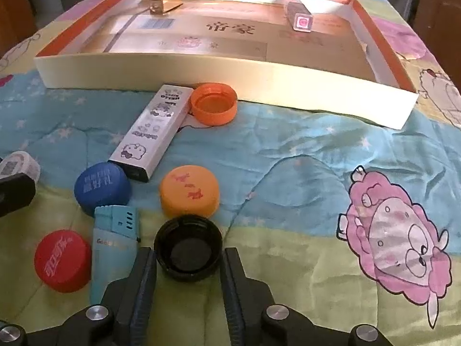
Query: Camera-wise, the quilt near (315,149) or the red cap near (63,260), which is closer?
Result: The red cap
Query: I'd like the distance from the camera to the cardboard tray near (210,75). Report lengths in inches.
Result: Roughly 7.5 inches
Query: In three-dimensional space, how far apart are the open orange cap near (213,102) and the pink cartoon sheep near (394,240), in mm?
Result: Roughly 139 millimeters
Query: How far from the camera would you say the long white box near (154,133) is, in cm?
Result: Roughly 17.2 centimeters
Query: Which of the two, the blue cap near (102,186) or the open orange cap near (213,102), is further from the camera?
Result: The open orange cap
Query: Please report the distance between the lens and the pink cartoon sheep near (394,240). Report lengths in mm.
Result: Roughly 127 millimeters
